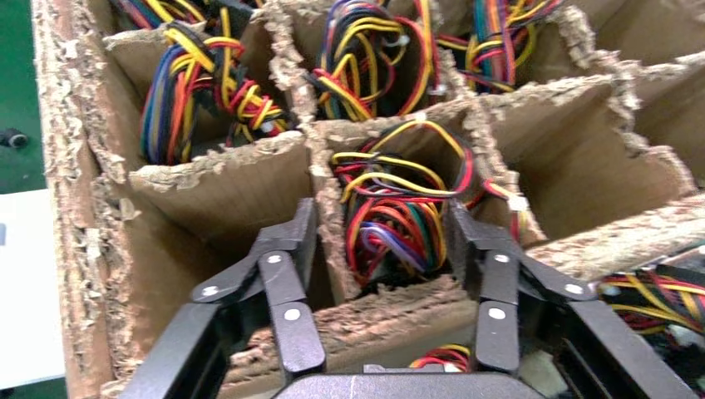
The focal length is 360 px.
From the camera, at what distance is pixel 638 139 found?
21.7 centimetres

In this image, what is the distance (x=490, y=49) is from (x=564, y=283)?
7.11 inches

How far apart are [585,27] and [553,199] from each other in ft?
0.401

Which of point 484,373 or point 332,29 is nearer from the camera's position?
point 484,373

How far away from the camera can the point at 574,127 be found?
0.809 ft

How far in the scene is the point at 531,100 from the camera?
8.46 inches

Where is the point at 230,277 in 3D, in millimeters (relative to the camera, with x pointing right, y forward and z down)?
(-36, 104, 21)

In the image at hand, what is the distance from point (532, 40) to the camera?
259 millimetres

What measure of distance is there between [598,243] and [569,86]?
0.100 meters

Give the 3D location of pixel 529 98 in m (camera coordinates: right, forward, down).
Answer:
(0.104, 0.214, -0.063)

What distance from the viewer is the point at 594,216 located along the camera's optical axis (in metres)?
0.250

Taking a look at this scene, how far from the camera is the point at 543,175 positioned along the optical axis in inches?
11.22

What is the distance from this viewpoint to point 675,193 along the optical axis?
7.88 inches

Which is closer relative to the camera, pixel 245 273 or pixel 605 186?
pixel 245 273

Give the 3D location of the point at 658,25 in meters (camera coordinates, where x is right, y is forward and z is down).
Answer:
(0.230, 0.272, -0.135)

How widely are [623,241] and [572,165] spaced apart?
0.304ft

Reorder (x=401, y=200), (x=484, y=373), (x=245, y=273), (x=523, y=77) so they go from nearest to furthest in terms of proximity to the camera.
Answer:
(x=484, y=373) → (x=245, y=273) → (x=401, y=200) → (x=523, y=77)

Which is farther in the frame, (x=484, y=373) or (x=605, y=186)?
(x=605, y=186)

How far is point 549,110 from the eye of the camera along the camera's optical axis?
0.226m

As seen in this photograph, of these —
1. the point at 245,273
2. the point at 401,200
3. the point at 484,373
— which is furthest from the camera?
the point at 401,200

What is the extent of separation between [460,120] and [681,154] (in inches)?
8.04

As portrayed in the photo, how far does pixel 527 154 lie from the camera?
0.277 metres

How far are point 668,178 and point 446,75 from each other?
0.138m
